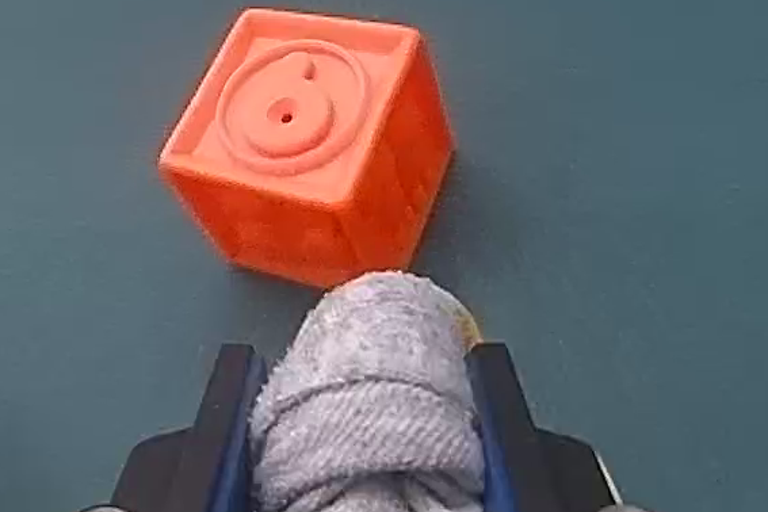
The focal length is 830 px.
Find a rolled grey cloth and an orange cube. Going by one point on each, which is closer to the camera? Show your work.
Rolled grey cloth: at (367, 477), depth ≈ 9.5 cm
Orange cube: at (310, 160), depth ≈ 19.0 cm
Compare the depths: 9.5 < 19.0
Closer to the camera: rolled grey cloth
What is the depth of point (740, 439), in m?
0.179
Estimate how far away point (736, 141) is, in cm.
22.4
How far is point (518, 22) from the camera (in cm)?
26.7
